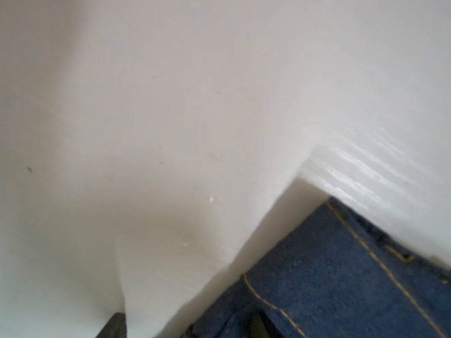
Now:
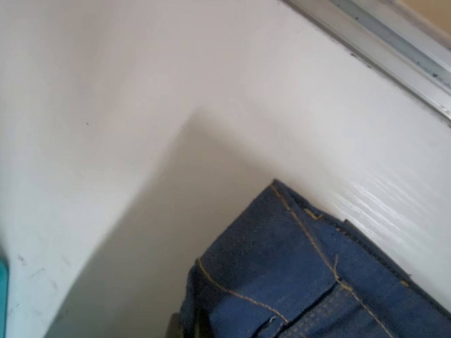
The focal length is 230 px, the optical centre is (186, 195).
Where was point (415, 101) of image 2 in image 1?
out of view
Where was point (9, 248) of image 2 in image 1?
out of view
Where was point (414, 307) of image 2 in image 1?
out of view
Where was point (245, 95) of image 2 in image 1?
[327, 87]
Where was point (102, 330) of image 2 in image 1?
out of view
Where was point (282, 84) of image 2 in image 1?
[394, 59]
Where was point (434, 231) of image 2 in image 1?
out of view
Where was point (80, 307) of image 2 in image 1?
out of view
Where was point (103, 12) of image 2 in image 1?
out of view
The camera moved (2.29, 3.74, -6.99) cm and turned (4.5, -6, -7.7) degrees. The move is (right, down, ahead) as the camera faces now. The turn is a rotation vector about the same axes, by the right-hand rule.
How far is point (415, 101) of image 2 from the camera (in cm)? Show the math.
Match in image 1: out of view, so can't triangulate
Depth by eye ≈ 13.4 cm
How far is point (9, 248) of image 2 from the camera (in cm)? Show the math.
Match in image 1: out of view, so can't triangulate
Depth by eye ≈ 18.2 cm
